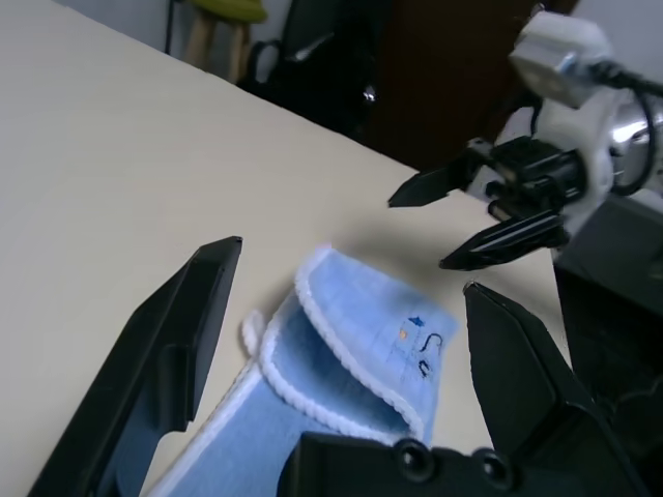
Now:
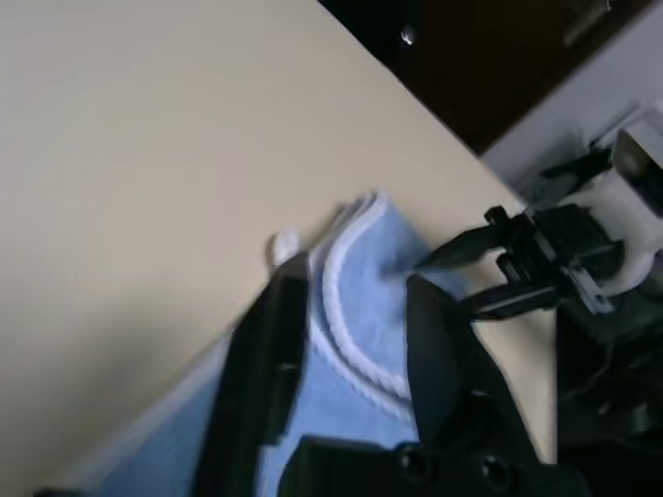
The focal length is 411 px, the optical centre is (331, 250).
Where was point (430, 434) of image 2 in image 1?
on the gripper
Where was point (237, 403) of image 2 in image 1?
on the gripper
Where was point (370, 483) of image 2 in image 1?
on the gripper
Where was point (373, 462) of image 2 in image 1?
on the gripper
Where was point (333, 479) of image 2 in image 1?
on the gripper
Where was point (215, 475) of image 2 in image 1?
on the gripper
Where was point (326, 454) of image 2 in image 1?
on the gripper
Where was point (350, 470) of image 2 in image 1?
on the gripper
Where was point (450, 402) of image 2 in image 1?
on the gripper
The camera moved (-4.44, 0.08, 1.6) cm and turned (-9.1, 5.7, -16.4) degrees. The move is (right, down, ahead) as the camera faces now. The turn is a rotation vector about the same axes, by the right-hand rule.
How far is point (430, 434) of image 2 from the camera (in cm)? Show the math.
Match in image 1: it moves with the camera, so can't triangulate
Estimated depth: about 8.4 cm
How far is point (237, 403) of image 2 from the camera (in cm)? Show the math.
Match in image 1: it moves with the camera, so can't triangulate
Estimated depth: about 7.0 cm
